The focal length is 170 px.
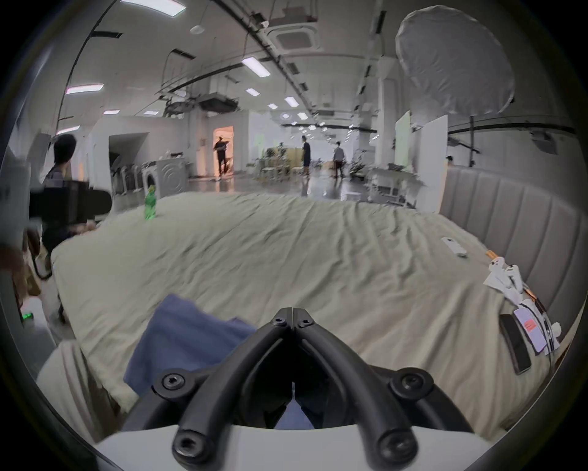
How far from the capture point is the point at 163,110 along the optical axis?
462.2cm

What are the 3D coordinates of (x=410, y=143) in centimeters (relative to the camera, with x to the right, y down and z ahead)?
(257.7, -204.9, 294.6)

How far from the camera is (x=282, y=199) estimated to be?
98.4cm

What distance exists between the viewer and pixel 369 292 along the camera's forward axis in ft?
0.99

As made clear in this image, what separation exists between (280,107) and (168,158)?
6644 millimetres

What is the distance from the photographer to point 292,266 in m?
0.37

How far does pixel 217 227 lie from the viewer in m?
0.55

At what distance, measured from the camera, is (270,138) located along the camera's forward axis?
694.9cm

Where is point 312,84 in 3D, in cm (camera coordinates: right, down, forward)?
(78.1, -645.2, 556.2)

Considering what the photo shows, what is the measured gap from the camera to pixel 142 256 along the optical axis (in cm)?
35.1

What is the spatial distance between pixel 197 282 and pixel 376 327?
328mm

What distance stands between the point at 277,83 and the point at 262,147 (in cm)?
291.5

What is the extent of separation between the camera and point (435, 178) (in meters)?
2.11

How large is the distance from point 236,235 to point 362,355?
0.44 metres

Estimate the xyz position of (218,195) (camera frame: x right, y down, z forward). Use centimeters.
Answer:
(-50.0, -26.2, 105.6)

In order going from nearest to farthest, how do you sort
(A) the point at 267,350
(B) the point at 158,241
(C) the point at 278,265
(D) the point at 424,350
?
(A) the point at 267,350, (D) the point at 424,350, (C) the point at 278,265, (B) the point at 158,241

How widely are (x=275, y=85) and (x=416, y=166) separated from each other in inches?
247.67

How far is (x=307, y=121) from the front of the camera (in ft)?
22.17

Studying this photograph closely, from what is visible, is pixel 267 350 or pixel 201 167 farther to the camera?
pixel 201 167

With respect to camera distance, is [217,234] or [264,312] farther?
[217,234]

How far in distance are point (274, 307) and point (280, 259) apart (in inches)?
5.77

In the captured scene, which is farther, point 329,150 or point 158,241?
point 329,150

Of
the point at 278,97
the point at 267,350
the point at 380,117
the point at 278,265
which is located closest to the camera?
the point at 267,350
